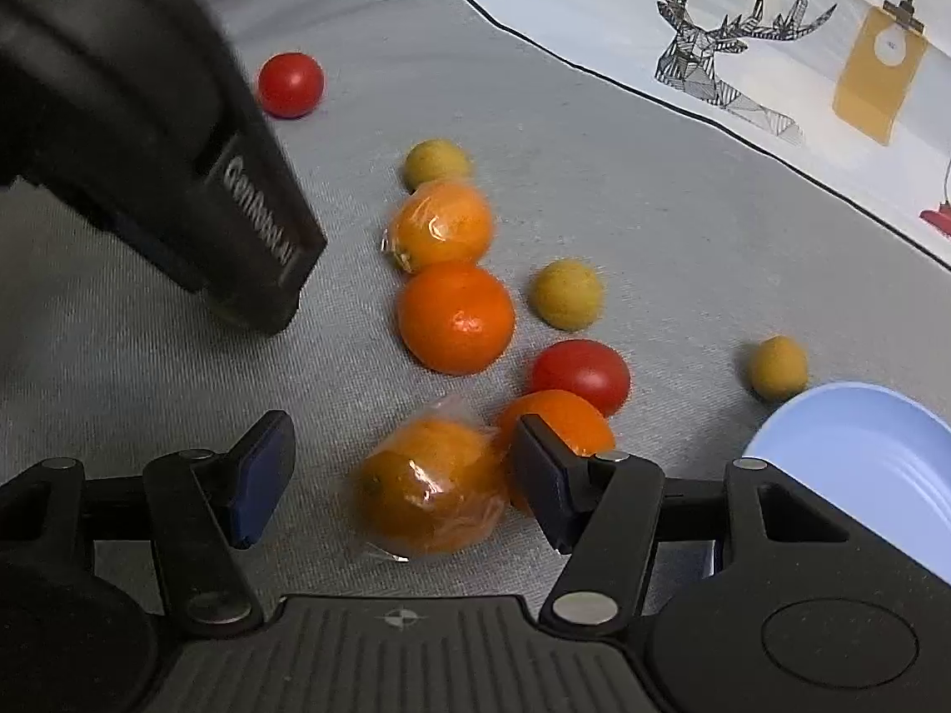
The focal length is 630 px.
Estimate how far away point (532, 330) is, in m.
0.230
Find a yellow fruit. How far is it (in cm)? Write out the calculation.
Location: (564, 291)
Endpoints: (542, 269), (594, 321)
Size in the image = sqrt((594 - 542)**2 + (321 - 269)**2) = 74 px
True size ~ 2.8 cm
Depth = focal length * true size / size in the image = 630 * 2.8 / 74 = 23.8 cm
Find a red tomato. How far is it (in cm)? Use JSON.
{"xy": [582, 367], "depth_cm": 19.7}
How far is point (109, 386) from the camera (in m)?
0.184
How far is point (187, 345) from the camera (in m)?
0.199
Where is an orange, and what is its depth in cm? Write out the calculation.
Location: (452, 314)
Endpoints: (413, 276), (496, 358)
Size in the image = sqrt((496 - 413)**2 + (358 - 276)**2) = 117 px
True size ~ 3.8 cm
Depth = focal length * true size / size in the image = 630 * 3.8 / 117 = 20.5 cm
